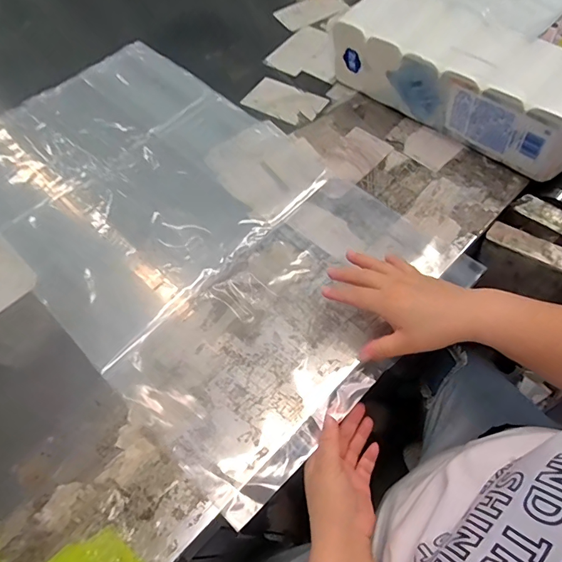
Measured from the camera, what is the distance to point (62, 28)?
106.1cm

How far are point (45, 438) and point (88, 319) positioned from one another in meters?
0.14

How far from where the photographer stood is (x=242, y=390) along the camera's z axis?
0.46m

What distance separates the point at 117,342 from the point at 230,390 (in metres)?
0.15

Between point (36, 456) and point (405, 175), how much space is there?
0.57m

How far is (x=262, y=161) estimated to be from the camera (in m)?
0.65

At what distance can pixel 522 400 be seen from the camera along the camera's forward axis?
611 millimetres

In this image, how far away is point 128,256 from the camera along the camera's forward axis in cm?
58.2

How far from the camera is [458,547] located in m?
0.26

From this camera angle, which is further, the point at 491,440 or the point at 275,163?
the point at 275,163

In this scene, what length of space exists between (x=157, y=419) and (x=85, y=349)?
13.5 cm

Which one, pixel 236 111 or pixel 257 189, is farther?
pixel 236 111

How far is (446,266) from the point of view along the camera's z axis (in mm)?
508

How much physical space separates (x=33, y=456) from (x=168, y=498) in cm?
15.8

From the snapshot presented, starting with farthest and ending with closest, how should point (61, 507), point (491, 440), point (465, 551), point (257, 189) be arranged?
point (257, 189) > point (61, 507) > point (491, 440) > point (465, 551)

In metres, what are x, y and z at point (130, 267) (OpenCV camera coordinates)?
(-0.189, -0.012, 0.574)

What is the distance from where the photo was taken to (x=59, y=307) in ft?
1.84

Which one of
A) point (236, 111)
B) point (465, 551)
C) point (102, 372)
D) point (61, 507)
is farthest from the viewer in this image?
point (236, 111)

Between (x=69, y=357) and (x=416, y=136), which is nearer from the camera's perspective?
(x=69, y=357)

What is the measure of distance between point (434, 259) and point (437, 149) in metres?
0.19

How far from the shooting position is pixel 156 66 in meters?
0.80

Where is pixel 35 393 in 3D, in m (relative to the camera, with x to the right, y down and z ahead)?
(-0.278, 0.133, 0.506)

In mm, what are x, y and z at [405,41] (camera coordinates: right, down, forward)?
(187, -346, 651)
